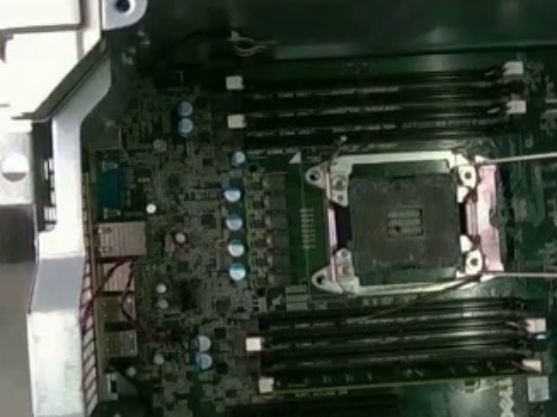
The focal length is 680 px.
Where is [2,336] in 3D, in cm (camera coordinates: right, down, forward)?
(-15.2, 7.1, 36.0)

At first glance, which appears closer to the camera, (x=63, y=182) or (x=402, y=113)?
(x=63, y=182)

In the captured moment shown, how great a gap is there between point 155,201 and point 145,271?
0.123 feet

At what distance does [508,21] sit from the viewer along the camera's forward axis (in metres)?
0.32

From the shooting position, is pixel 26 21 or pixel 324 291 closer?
pixel 26 21

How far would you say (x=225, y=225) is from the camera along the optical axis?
1.185ft

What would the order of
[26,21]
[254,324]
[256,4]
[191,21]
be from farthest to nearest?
1. [254,324]
2. [191,21]
3. [256,4]
4. [26,21]

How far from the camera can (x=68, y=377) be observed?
20.5 cm

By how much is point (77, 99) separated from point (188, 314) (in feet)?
0.54

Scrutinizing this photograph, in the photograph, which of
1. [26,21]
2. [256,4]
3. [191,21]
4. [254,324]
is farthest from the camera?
[254,324]

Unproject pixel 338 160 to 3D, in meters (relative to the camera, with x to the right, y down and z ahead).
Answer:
(0.032, -0.026, 0.368)

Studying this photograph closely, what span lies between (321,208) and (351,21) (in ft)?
0.36

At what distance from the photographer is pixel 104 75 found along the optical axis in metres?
0.22

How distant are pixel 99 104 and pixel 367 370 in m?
0.21

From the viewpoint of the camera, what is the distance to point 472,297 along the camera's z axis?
375 mm

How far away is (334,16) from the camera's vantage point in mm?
280

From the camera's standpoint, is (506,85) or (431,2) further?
(506,85)

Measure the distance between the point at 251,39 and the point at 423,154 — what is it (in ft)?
0.38

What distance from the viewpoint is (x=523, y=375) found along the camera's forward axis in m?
0.37

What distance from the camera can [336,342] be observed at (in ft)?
1.20

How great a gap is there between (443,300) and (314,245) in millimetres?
76

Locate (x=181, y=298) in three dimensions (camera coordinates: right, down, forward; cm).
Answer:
(-5.1, 4.7, 35.2)

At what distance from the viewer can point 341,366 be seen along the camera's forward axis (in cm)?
36.5
